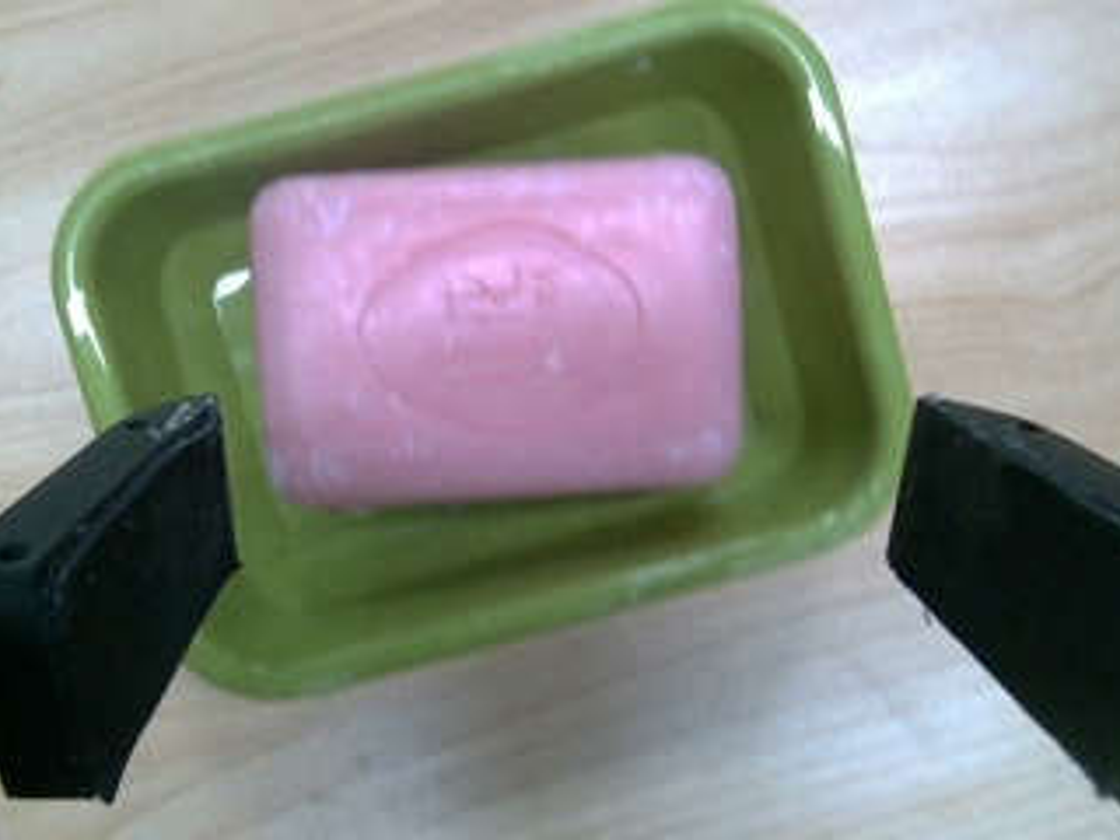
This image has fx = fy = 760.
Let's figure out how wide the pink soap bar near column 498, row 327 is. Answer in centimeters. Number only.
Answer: 5
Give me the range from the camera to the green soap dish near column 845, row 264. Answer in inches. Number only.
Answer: 5
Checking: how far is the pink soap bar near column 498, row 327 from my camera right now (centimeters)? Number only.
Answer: 11
